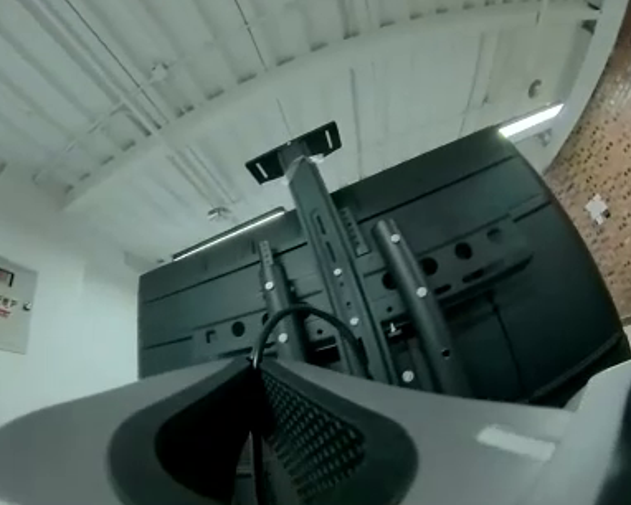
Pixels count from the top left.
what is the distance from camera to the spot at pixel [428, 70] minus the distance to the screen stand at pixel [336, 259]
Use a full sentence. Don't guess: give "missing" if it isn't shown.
How much farther the spot at pixel [428, 70] is than the screen stand at pixel [336, 259] from the camera: 1.25 meters.
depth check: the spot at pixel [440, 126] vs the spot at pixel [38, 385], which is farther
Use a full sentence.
Of the spot at pixel [440, 126] and the spot at pixel [38, 385], the camera is farther from the spot at pixel [440, 126].
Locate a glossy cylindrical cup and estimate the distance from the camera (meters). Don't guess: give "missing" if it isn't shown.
missing
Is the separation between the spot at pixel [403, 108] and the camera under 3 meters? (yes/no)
Yes.
